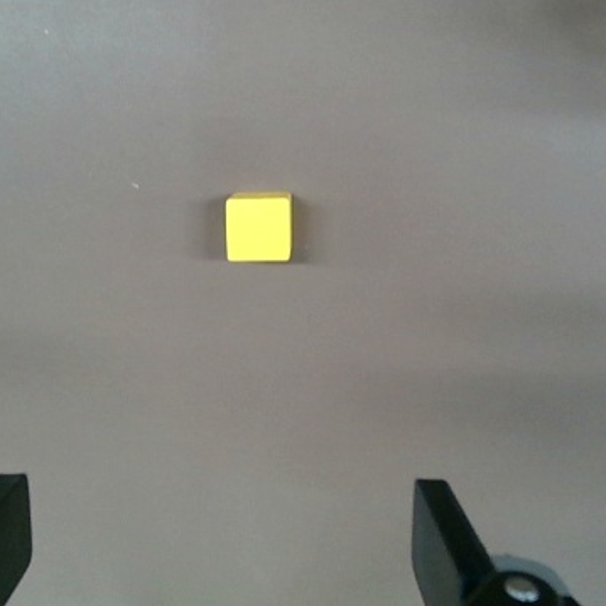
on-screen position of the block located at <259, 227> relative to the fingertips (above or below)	above
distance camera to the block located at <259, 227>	50.7 centimeters
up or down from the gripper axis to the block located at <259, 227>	up
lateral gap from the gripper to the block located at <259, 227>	0.5 centimeters right
